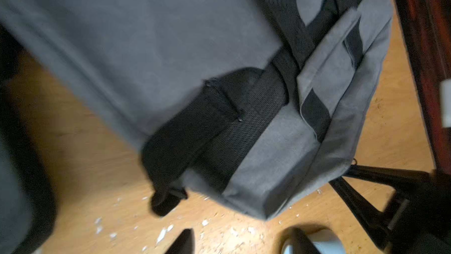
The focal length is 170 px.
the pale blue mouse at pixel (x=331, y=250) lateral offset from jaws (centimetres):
right 13.2
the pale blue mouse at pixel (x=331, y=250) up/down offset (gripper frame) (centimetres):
down 14.1
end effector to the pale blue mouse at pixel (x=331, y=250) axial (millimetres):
77
